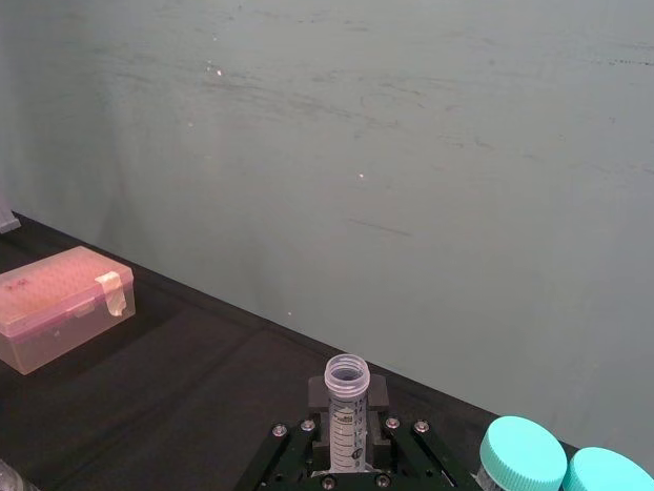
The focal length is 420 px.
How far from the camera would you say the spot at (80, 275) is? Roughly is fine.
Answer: ~39 centimetres
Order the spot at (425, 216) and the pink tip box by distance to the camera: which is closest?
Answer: the pink tip box
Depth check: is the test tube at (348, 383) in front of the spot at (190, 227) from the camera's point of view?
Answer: yep
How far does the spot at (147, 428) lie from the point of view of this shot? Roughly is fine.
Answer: ~32 centimetres
